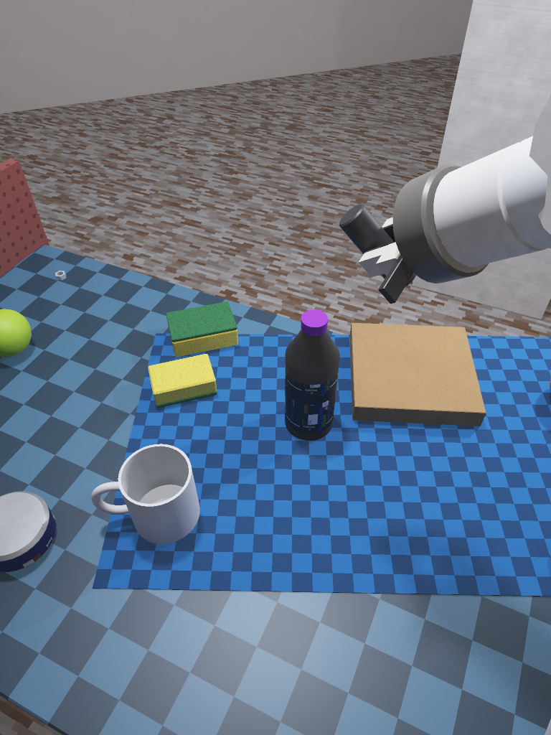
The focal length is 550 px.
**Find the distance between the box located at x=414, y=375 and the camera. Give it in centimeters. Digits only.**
76.7

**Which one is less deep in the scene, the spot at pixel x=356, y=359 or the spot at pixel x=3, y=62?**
spot at pixel x=356, y=359

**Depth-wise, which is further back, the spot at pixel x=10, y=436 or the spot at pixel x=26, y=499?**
spot at pixel x=10, y=436

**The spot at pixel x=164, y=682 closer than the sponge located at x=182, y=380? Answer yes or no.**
yes

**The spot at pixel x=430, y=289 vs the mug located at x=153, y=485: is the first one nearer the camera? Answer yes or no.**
no

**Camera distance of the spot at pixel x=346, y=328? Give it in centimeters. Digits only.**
197.7

